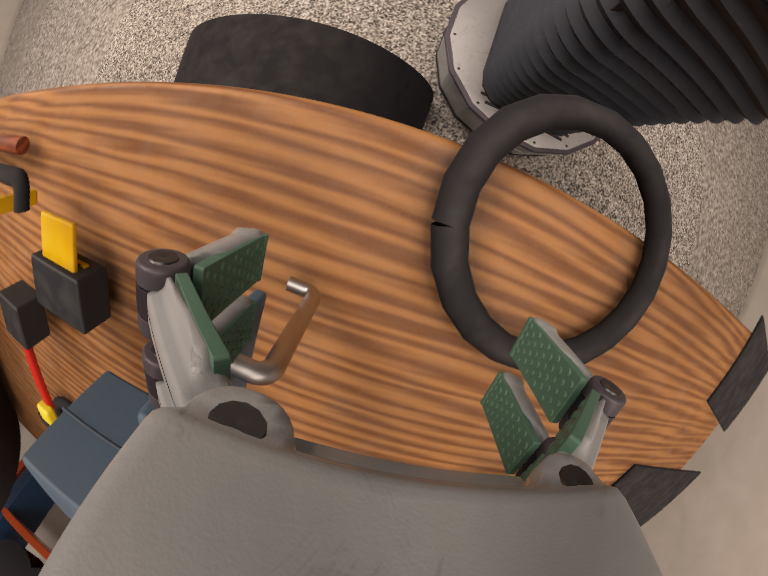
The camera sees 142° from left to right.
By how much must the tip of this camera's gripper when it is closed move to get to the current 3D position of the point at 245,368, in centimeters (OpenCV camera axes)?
(-8.5, 3.1, 4.2)

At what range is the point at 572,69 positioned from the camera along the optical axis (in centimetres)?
34.7

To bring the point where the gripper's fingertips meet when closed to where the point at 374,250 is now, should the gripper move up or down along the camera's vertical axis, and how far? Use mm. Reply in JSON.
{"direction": "up", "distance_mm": 56}

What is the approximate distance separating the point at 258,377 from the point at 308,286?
0.464ft

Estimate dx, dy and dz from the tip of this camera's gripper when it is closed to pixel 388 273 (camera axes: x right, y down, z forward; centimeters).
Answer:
(0.3, -3.3, 19.3)

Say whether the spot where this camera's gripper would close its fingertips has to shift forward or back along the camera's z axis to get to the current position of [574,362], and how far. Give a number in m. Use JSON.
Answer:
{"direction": "back", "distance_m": 0.035}

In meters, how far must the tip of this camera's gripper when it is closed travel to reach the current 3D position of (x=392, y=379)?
0.260

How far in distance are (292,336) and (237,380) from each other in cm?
6.5

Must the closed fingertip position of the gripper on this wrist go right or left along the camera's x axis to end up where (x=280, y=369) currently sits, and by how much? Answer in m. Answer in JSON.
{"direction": "left", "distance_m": 0.067}

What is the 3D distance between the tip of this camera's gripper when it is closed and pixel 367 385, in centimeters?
26.8

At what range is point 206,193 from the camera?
0.957ft

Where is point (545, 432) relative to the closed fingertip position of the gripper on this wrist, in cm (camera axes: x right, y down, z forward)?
(6.1, 3.8, -2.9)

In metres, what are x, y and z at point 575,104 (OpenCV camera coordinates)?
(0.181, -0.173, 0.217)

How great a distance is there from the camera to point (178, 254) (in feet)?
0.233

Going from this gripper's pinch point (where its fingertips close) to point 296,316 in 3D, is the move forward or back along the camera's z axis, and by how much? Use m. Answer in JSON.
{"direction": "forward", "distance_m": 0.116}

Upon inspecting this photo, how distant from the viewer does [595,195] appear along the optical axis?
3.340ft

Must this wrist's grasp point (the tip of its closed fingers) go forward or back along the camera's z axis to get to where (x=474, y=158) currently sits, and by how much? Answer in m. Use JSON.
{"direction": "forward", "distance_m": 0.116}

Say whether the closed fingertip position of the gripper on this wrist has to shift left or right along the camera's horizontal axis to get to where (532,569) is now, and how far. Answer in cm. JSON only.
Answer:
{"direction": "right", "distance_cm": 1.6}

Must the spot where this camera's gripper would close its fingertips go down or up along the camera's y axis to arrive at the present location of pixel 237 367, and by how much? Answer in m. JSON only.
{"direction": "down", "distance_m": 0.031}

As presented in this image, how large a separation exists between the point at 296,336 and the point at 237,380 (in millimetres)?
66
